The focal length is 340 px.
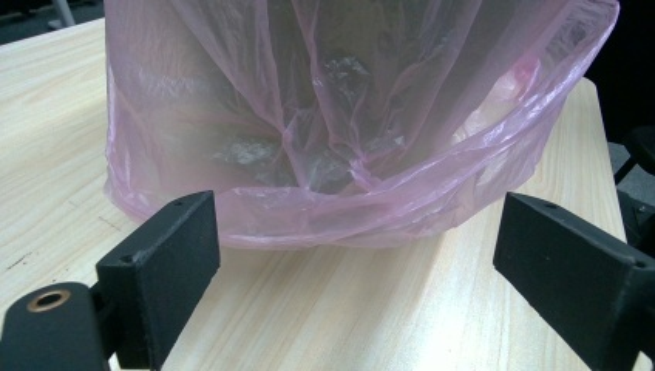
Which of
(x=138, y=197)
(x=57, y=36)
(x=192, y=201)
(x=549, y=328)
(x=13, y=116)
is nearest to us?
(x=192, y=201)

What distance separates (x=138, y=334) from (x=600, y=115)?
515 mm

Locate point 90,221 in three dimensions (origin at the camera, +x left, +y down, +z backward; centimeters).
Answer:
(15.3, 2.3, -21.4)

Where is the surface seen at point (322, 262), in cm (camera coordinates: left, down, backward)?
(0.4, 4.9, -21.7)

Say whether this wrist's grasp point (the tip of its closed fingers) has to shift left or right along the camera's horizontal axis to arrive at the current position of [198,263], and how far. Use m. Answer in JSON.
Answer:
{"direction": "left", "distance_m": 0.043}

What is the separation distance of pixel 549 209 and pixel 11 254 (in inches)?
10.42

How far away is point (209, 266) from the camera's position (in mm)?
91

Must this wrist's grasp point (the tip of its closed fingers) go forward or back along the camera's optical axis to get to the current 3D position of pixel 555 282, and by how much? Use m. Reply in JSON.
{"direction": "back", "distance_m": 0.034}

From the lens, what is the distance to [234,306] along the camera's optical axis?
0.189 metres

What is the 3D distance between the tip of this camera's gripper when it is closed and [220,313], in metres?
0.118

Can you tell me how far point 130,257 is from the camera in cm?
6.4

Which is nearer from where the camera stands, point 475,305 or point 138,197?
point 138,197

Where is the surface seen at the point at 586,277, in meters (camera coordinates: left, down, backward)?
(-0.056, 0.020, -0.072)

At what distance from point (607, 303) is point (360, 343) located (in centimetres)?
13.8

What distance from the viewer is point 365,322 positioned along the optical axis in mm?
192

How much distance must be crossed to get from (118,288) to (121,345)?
0.040 ft

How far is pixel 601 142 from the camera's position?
361 millimetres

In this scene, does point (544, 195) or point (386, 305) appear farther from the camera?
point (544, 195)

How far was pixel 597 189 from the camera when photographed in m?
0.304

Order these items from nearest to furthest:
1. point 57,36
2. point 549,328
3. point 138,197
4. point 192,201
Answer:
point 192,201, point 138,197, point 549,328, point 57,36

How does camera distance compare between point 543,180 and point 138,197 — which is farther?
point 543,180

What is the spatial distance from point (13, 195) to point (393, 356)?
261mm

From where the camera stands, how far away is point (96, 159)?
0.826 feet

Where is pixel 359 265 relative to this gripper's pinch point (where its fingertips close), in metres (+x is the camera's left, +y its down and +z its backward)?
(-0.011, 0.044, -0.105)

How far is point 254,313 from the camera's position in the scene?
7.39 inches

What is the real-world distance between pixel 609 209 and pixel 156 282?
0.354 m

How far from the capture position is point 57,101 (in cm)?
29.5
